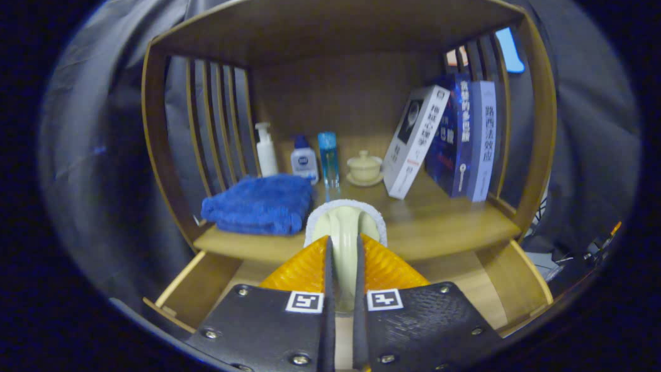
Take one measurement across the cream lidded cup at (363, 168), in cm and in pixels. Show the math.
Physical size ≈ 7.5 cm
Edges: (347, 168), (381, 168)
Size in pixels = 381 - 347 = 34 px
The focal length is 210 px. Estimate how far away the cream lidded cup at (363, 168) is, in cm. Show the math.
Distance from the camera = focal length × physical size / size in pixels = 210 × 7.5 / 34 = 46.3 cm
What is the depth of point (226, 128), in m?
0.400
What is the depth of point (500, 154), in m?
0.288
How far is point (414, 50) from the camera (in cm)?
45.2
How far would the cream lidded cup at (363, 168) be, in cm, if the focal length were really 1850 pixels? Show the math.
Distance from the camera = focal length × physical size / size in pixels = 1850 × 7.5 / 34 = 408.1 cm
